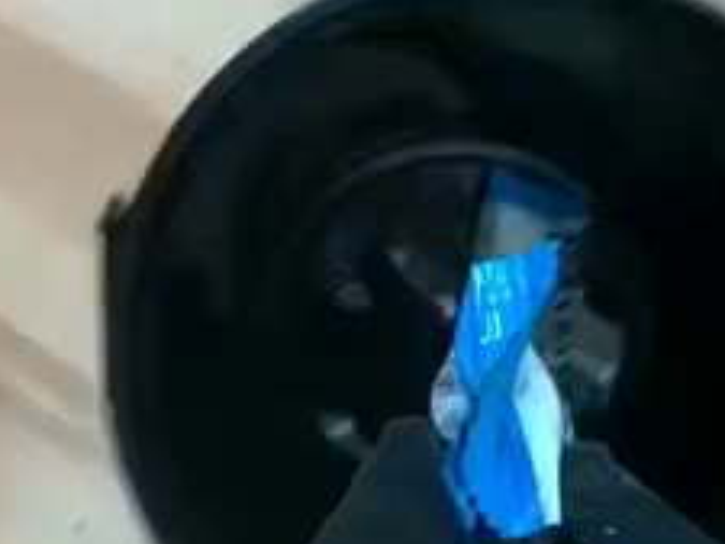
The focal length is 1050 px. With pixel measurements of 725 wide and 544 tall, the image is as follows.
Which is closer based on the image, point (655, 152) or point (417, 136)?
point (655, 152)

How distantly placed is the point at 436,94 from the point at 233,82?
88mm

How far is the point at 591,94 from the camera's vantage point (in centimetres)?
24.5

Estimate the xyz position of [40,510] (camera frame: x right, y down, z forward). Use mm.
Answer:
(-91, 68, 301)

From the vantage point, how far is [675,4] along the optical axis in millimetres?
192

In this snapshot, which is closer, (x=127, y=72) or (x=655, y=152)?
(x=655, y=152)

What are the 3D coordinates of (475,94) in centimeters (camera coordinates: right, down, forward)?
(2.9, -4.4, 26.5)

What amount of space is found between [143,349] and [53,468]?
5.00 inches

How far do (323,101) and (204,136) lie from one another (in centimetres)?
5.0

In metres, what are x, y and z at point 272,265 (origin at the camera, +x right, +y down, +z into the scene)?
(-0.025, -0.002, 0.299)

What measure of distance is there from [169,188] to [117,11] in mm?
138

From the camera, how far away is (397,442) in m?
0.100

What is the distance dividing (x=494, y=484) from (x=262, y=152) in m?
0.149

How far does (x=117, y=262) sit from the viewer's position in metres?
0.182

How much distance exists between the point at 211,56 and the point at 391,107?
0.070m

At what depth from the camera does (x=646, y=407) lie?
29.5 centimetres

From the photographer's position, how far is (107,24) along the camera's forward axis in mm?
306

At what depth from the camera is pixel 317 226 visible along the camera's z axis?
11.70 inches

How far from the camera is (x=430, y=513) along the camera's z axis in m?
0.083

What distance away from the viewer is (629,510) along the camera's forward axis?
0.083m
